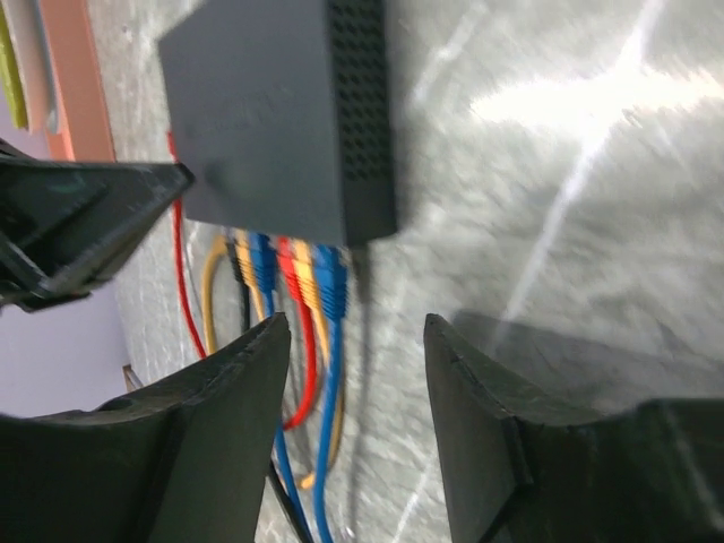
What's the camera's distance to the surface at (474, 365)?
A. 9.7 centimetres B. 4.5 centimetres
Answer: A
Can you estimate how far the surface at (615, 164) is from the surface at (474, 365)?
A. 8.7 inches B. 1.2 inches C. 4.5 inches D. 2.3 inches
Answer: D
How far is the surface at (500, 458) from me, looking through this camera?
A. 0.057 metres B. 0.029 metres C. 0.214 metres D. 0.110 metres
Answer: A
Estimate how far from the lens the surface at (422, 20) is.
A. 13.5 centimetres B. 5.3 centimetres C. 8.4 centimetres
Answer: A
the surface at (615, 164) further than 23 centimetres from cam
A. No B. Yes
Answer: A
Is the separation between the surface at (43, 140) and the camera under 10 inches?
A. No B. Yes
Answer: A
